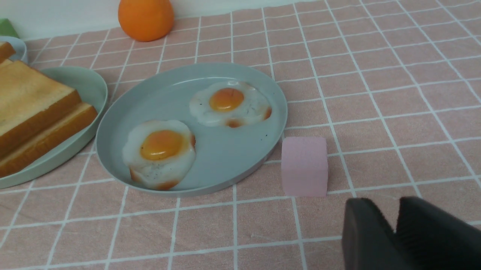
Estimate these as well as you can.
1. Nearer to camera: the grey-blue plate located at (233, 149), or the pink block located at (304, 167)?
the pink block
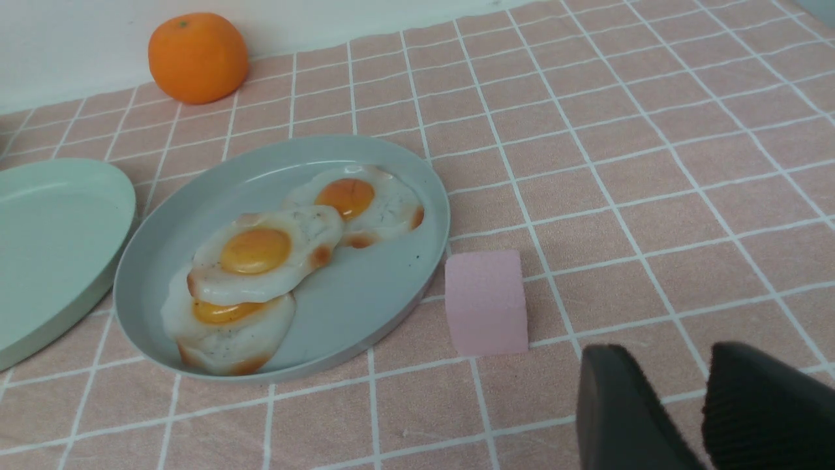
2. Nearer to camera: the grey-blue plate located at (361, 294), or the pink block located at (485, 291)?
the pink block
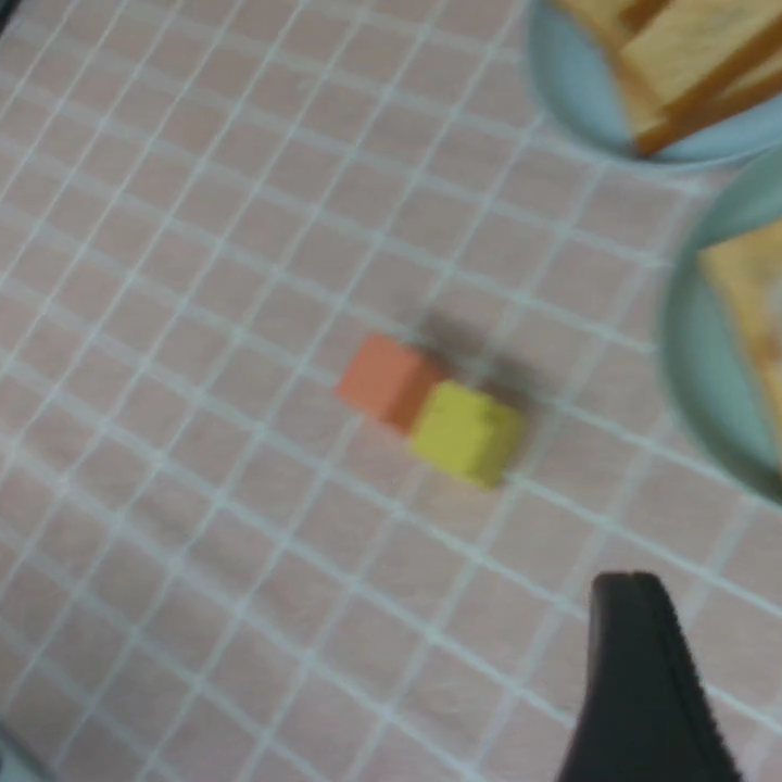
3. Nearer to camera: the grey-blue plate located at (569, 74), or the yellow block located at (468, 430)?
the yellow block
